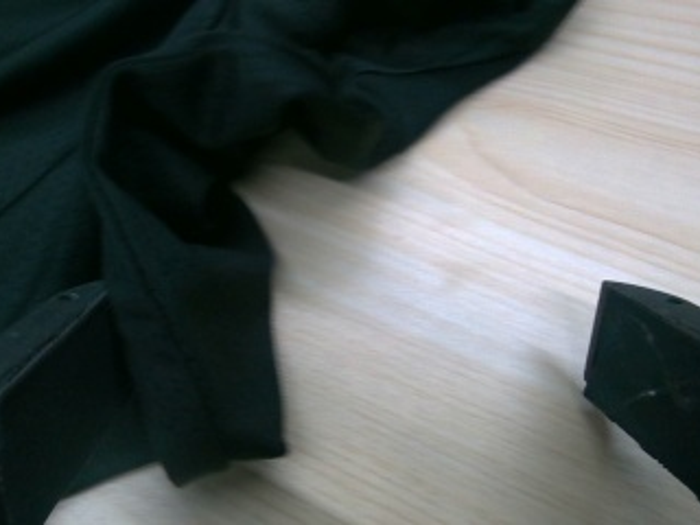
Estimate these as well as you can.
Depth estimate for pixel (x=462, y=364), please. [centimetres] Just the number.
10.8
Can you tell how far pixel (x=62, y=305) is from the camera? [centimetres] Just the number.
7.2
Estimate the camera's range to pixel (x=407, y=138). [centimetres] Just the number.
12.5
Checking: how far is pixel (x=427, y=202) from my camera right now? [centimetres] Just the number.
12.8
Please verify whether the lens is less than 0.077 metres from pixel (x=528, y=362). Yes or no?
No.
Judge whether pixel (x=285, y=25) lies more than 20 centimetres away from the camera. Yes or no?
No.
